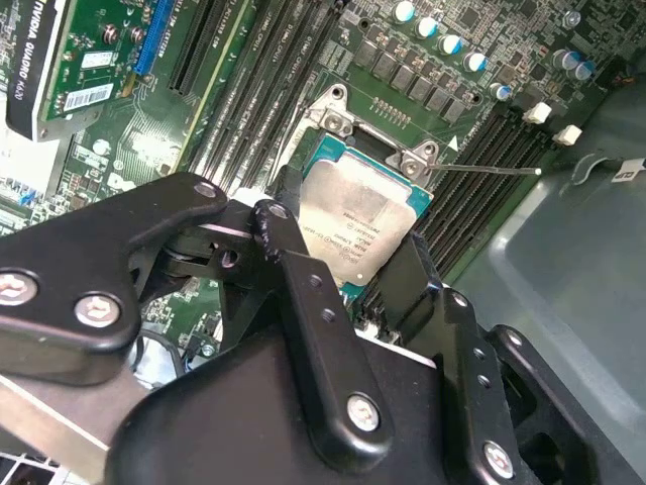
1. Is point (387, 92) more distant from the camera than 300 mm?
No
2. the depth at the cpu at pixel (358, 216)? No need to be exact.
142 mm
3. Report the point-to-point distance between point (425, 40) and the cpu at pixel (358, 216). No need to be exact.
104 mm
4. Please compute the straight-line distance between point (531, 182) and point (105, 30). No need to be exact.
213 mm
